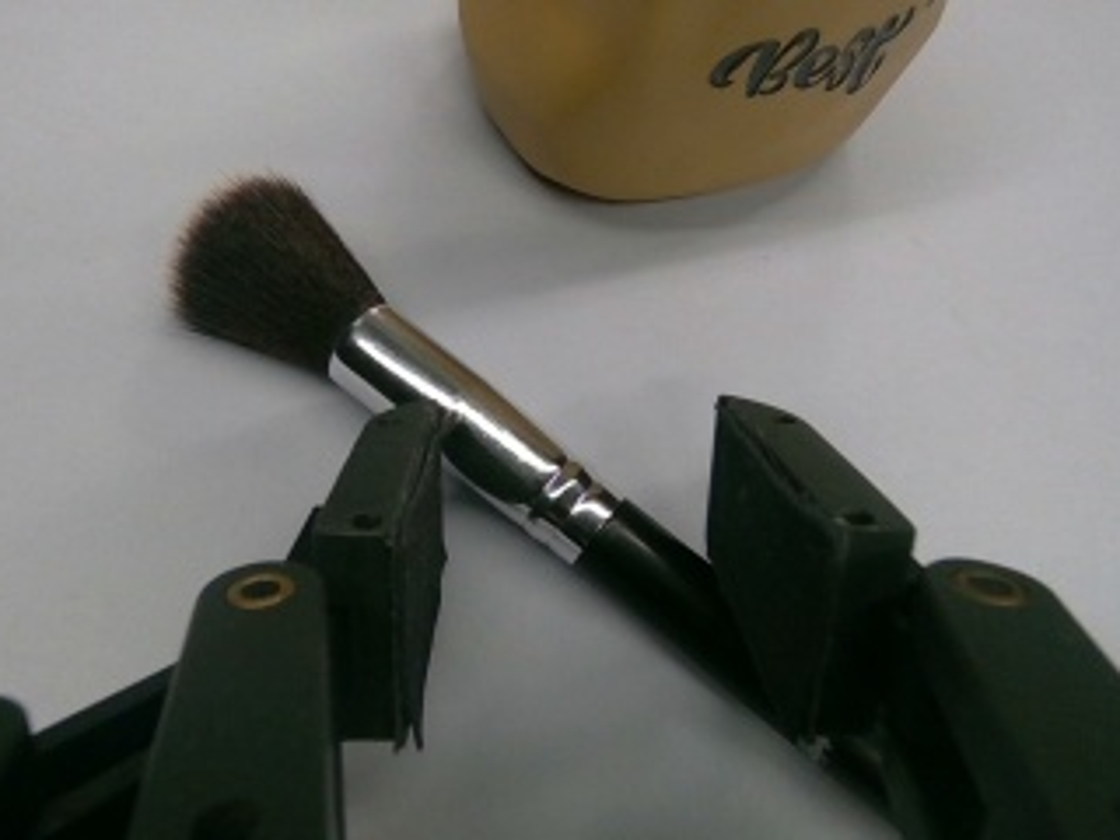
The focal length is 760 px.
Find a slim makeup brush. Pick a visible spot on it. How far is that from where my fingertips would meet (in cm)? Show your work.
Where the fingertips would meet: at (566, 470), depth ≈ 11.4 cm
Slim makeup brush: at (274, 292), depth ≈ 11.5 cm
Forward = object depth - fingertip depth = 11.5 - 11.4 = 0.1 cm
Right of the fingertips ≈ -4.4 cm
Down from the fingertips ≈ -2.7 cm
Total distance = √(forward² + right² + down²) = √(0.1² + (-4.4)² + (-2.7)²) = 5.2 cm
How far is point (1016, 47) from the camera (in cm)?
17.8
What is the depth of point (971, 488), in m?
0.123
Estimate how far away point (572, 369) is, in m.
0.125
